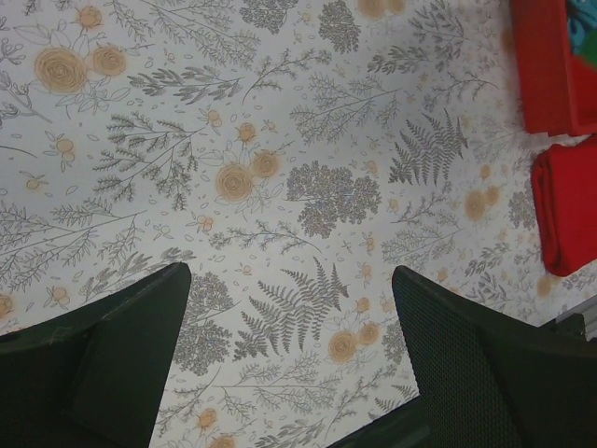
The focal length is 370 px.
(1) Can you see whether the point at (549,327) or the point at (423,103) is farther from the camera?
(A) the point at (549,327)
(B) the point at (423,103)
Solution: A
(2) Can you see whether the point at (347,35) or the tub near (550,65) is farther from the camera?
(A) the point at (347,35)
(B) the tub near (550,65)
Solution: B
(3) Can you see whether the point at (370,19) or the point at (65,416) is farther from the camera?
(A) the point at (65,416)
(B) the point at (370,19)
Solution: B
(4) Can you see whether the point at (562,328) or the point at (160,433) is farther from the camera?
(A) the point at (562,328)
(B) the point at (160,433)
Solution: A
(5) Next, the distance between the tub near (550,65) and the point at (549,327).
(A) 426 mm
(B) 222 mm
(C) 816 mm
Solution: A
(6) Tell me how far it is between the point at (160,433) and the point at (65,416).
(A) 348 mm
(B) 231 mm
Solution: A
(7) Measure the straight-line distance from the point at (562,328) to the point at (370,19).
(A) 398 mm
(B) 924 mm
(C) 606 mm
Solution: C
